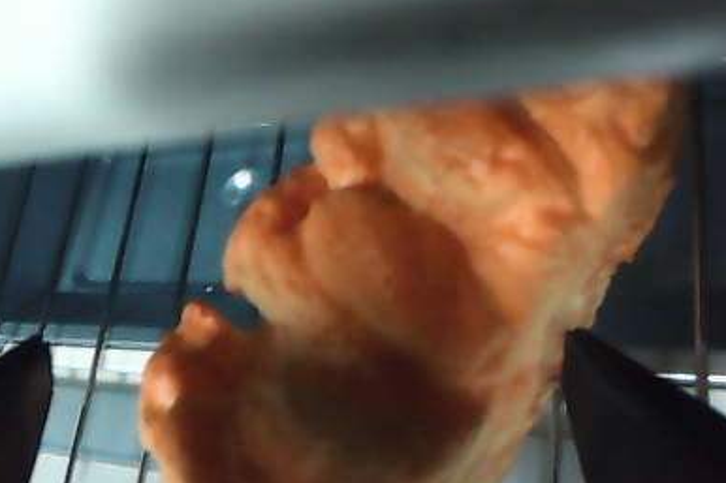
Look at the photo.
> to point at the bread at (403, 350) how must the gripper move in left right and up down
Use a full sentence.
The end effector points straight at the bread at (403, 350) after shifting 0.012 metres right and 0.008 metres up.
